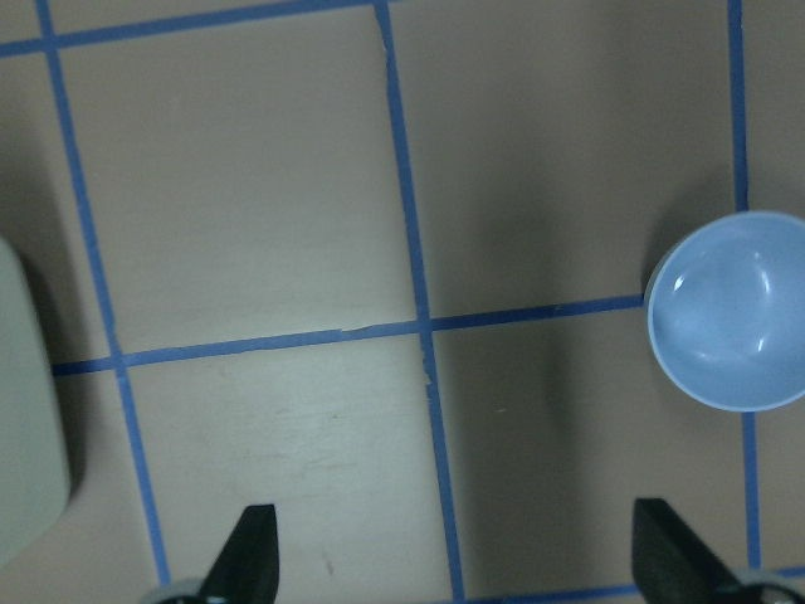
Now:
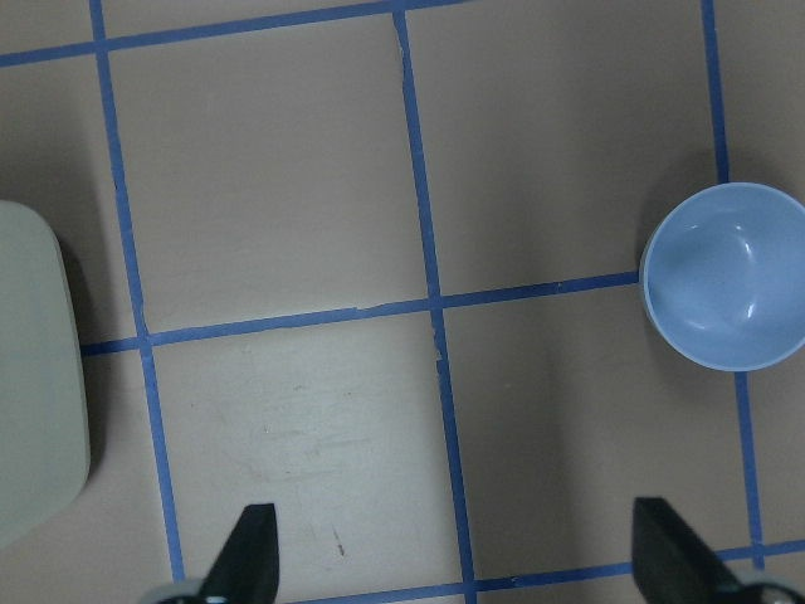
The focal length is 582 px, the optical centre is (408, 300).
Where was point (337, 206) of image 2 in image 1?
[319, 222]
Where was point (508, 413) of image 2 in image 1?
[500, 438]
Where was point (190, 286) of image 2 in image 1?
[164, 306]
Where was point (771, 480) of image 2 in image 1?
[770, 506]
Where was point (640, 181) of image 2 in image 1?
[651, 196]
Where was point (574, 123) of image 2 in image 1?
[580, 132]
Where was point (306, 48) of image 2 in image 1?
[281, 44]
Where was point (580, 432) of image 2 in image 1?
[574, 458]
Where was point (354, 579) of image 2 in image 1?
[341, 597]
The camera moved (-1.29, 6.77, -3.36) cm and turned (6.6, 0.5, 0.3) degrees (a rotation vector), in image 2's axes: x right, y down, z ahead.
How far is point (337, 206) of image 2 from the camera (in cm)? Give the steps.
Same point in image 1: (319, 222)
Lens distortion: small
Without the rotation = (319, 222) rotated by (-6.6, -0.5, -0.3) degrees = (314, 290)
Shift in y = 290 - 206 = 84 px
Pixels from centre = 290 - 300 = -10 px
Depth = (focal length · move down - pixels from centre · move ahead) / shift = (582 · 6.77 - (-10) · (-3.36)) / 84 = (3940.14 - 33.6) / 84 = 3906.54 / 84 = 46.5 cm
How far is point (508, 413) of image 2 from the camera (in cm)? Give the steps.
Same point in image 1: (500, 438)
Lens distortion: small
Without the rotation = (500, 438) rotated by (-6.6, -0.5, -0.3) degrees = (499, 510)
Shift in y = 510 - 413 = 97 px
Pixels from centre = 510 - 300 = 210 px
Depth = (focal length · move down - pixels from centre · move ahead) / shift = (582 · 6.77 - 210 · (-3.36)) / 97 = (3940.14 - (-705.6)) / 97 = 4645.74 / 97 = 47.9 cm
